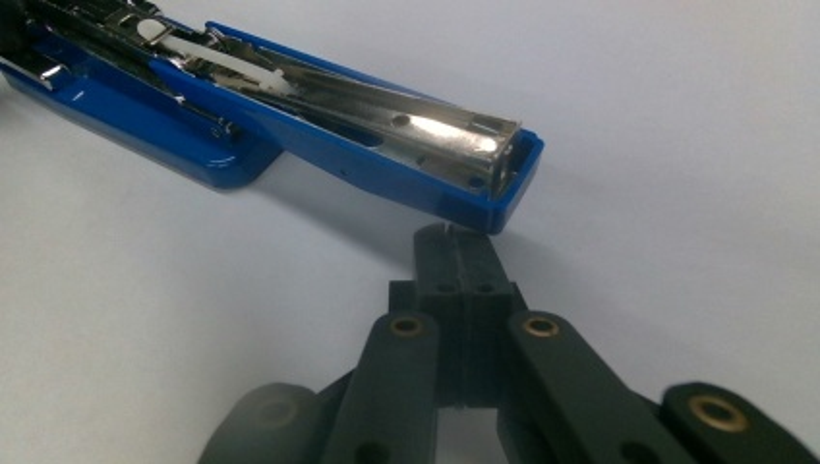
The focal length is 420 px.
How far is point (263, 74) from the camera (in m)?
0.117
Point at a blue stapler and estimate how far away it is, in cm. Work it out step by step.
Pixel: (209, 97)
Opposite edges: (244, 184), (289, 48)
Size in the image = √((289 − 244)² + (184 − 48)²) = 143 px
True size ≈ 4.4 cm
Distance from the camera = focal length × true size / size in the image = 420 × 4.4 / 143 = 12.9 cm
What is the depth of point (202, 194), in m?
0.137
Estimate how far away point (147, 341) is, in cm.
11.1
